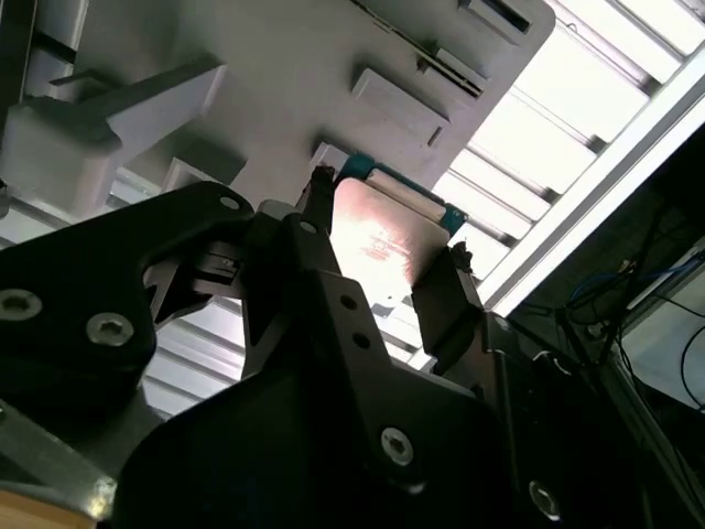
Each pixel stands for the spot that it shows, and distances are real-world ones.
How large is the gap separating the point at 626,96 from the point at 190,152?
0.25 m

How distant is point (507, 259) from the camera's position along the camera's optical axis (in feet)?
1.02

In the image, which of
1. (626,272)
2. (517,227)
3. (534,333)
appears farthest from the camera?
(534,333)

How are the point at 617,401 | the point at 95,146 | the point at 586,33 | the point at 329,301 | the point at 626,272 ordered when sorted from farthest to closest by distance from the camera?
the point at 626,272
the point at 617,401
the point at 586,33
the point at 95,146
the point at 329,301

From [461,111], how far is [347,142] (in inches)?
2.69

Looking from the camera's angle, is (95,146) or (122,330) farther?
(95,146)

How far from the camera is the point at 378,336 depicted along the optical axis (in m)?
0.08

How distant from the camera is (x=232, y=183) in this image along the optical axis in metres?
0.28

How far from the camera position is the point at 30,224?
315 millimetres

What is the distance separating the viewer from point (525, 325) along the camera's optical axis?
1.29 metres

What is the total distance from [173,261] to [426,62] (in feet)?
0.61

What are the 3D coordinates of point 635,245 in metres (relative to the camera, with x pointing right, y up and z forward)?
(0.804, 0.049, 1.224)

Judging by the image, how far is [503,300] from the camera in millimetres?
329

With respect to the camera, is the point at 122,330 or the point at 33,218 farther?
the point at 33,218

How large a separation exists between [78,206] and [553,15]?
0.775ft

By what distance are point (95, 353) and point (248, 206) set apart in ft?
0.19

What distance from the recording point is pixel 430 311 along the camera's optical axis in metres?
0.14

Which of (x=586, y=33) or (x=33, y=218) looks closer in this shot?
(x=586, y=33)

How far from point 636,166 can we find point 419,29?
0.16 metres

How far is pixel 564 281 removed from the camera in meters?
1.30

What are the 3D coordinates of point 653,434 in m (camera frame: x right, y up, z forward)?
(0.705, -0.401, 1.004)

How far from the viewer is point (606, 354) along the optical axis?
1.03 metres

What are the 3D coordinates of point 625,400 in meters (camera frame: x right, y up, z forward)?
(0.651, -0.327, 1.025)
